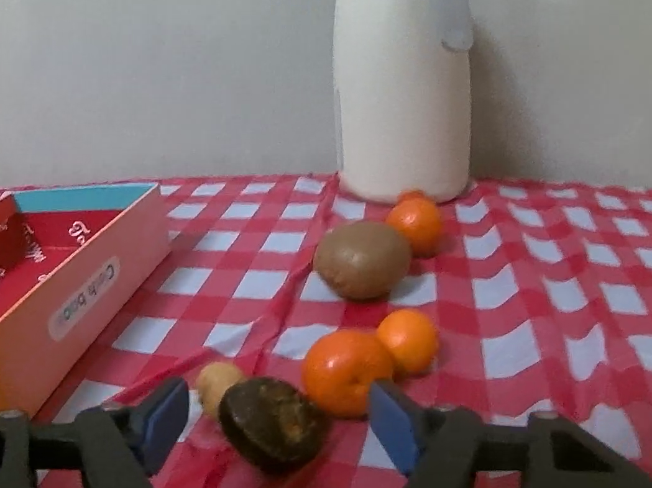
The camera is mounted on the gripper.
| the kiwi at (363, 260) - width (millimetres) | 53 |
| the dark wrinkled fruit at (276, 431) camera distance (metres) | 0.167 |
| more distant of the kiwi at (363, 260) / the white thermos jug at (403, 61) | white thermos jug |
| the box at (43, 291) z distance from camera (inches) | 8.7 |
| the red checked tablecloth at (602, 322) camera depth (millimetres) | 221 |
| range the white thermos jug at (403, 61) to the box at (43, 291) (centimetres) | 31.4 |
